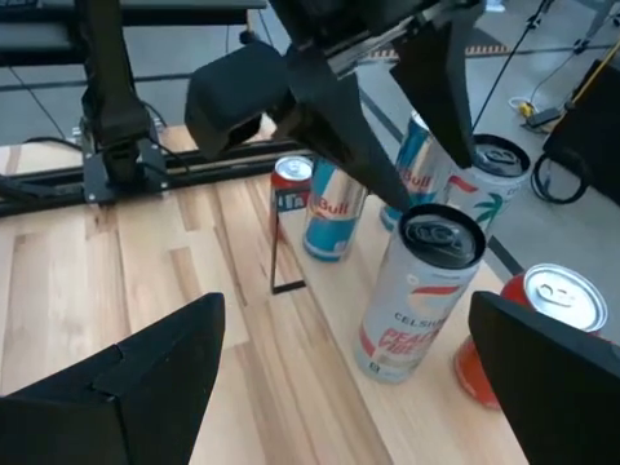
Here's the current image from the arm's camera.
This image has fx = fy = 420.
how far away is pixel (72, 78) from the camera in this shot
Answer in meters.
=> Maybe 2.399 m.
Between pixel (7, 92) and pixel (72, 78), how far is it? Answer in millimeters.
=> They're about 338 mm apart.
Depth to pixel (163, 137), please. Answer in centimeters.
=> 78.6 cm.
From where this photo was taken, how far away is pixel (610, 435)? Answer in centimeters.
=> The depth is 6.3 cm.
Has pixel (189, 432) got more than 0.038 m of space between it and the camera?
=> yep
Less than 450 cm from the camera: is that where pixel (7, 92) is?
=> yep
